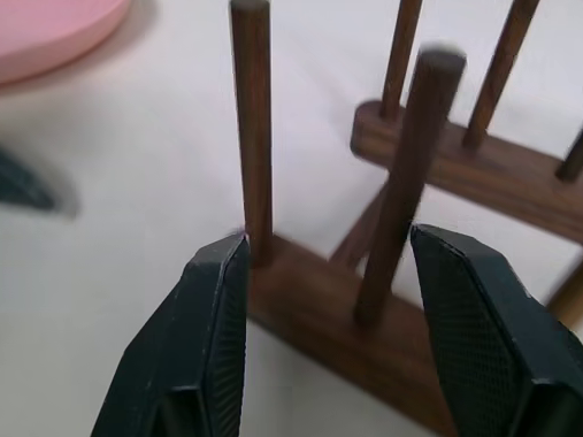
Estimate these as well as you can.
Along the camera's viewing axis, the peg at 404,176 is 92 millimetres out.
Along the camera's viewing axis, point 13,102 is 233 millimetres out.
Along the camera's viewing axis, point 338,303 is 141 millimetres out.
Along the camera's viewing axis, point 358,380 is 133 millimetres out.
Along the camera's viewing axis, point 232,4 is 96 millimetres out.
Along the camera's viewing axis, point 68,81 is 248 millimetres out.
